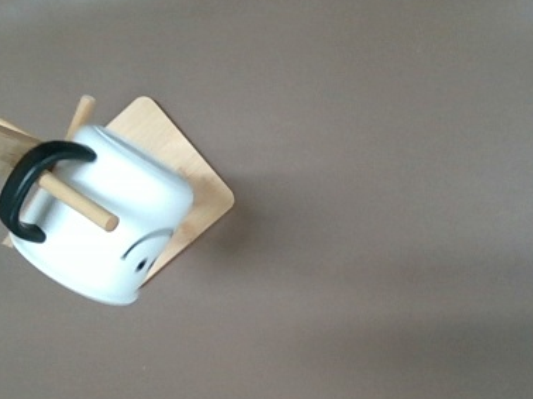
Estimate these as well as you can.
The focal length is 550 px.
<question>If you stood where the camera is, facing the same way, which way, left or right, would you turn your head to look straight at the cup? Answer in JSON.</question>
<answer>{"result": "left"}</answer>
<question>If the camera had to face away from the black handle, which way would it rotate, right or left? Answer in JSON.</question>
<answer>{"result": "right"}</answer>
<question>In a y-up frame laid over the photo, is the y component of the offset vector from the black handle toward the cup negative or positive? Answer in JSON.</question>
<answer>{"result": "negative"}</answer>
